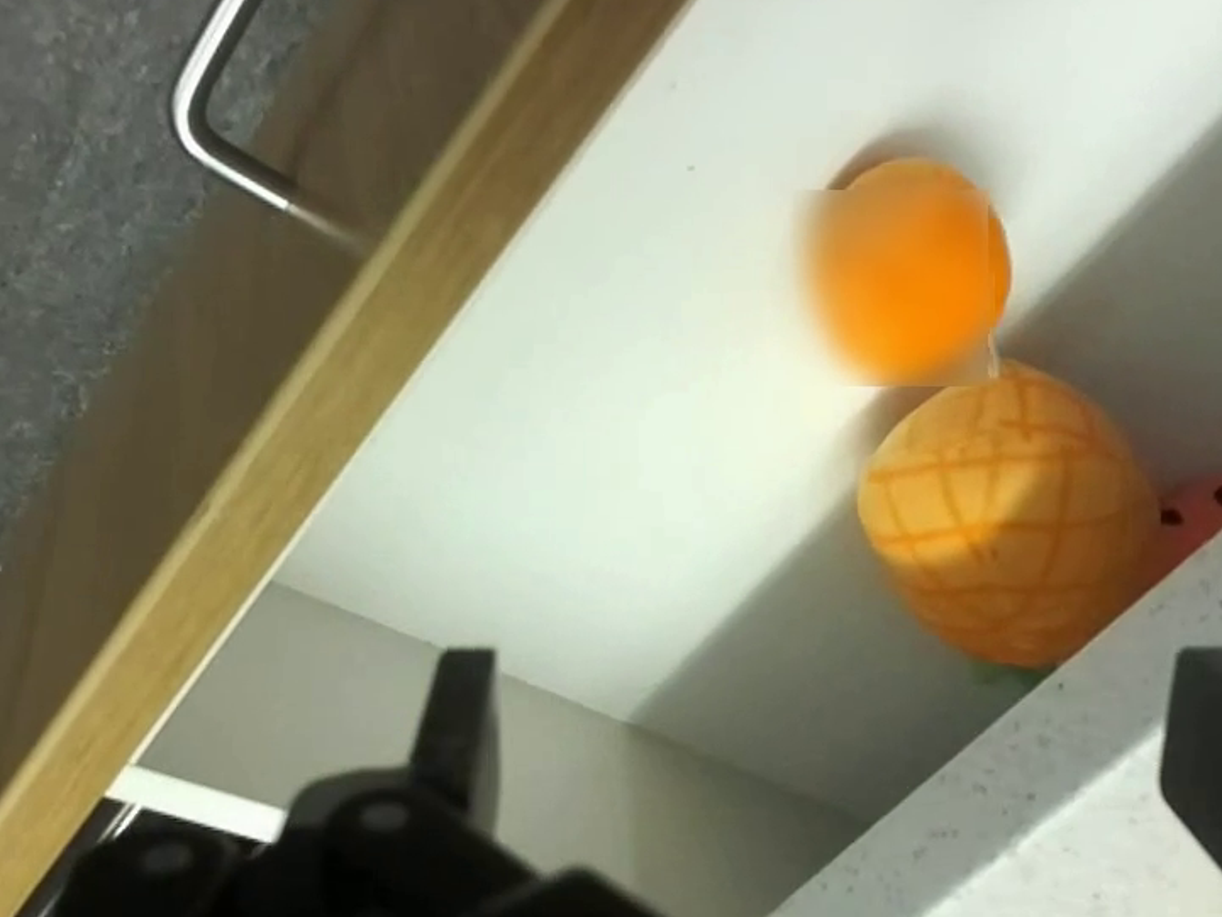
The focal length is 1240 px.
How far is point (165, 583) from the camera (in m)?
0.240
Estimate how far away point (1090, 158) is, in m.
0.353
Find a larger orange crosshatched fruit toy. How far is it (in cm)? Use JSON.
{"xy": [1005, 514], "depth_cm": 33.8}
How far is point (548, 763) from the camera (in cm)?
40.8
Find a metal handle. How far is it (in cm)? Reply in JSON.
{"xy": [190, 95], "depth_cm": 28.5}
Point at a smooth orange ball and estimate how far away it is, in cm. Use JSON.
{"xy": [914, 268], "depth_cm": 31.9}
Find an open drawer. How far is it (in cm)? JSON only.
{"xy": [583, 446], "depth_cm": 38.3}
